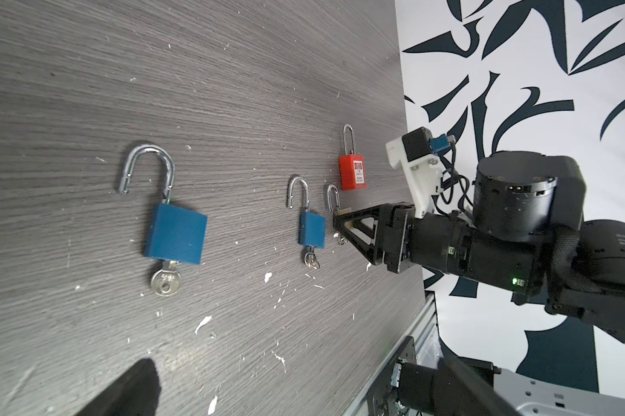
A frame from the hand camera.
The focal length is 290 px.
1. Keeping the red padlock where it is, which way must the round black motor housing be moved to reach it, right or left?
Left.
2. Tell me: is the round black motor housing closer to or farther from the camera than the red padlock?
Closer.
